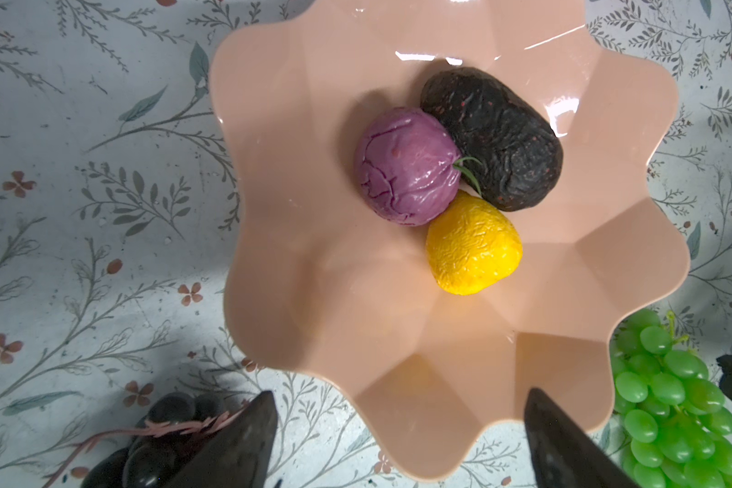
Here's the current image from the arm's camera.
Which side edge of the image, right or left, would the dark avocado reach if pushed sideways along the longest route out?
left

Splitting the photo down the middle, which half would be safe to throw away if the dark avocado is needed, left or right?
left

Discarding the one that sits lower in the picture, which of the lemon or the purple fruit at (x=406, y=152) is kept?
the purple fruit

